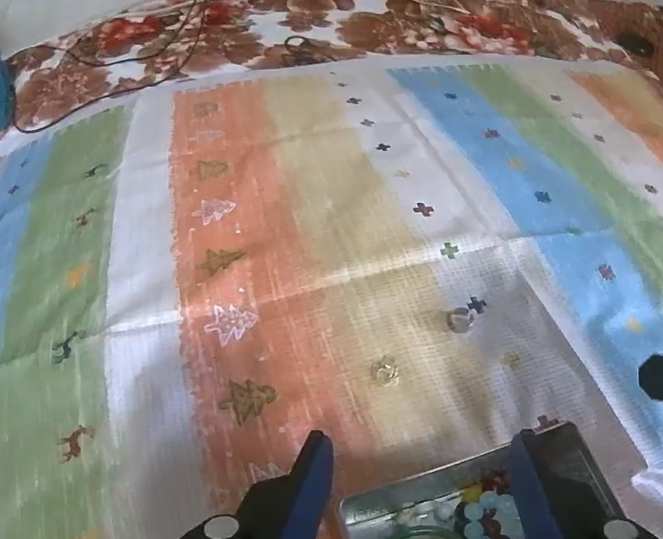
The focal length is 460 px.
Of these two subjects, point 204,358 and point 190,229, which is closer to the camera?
point 204,358

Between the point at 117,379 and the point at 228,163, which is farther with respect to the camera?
the point at 228,163

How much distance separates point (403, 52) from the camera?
2.368 feet

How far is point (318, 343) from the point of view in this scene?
0.338m

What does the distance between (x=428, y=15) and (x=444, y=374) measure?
0.740 meters

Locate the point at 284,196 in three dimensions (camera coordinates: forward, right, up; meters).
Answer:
(0.450, -0.048, 0.072)

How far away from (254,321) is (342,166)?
20.9cm

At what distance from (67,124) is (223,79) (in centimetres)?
24.4

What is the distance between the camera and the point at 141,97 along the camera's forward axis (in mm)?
609

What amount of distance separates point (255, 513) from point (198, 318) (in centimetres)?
28.3

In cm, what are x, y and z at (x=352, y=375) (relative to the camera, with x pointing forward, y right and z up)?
(31.9, 1.4, -7.5)

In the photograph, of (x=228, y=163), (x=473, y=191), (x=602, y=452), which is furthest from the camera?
(x=228, y=163)

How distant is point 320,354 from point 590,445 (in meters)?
0.207

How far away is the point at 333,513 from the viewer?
0.251m

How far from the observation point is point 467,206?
0.436m

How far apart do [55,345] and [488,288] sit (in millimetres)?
368

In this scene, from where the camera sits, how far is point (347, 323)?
34.8 cm

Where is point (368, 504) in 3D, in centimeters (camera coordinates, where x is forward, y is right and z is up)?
(21.5, 1.6, -12.0)

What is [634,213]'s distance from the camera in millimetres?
446

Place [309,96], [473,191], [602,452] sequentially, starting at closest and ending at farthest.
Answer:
[602,452] → [473,191] → [309,96]

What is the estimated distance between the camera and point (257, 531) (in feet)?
0.257

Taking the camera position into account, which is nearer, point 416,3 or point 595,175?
point 595,175

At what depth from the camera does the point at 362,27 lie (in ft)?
2.462
